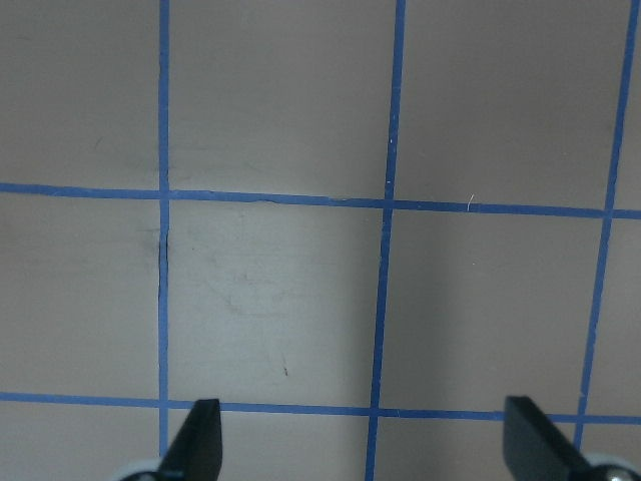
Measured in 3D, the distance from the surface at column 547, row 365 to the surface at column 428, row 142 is 0.286 m.
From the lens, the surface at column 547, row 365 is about 0.526 m away.
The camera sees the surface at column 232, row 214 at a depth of 0.500 m.
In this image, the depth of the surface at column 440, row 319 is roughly 0.518 m.
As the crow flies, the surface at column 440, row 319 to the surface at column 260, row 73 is 0.328 m.
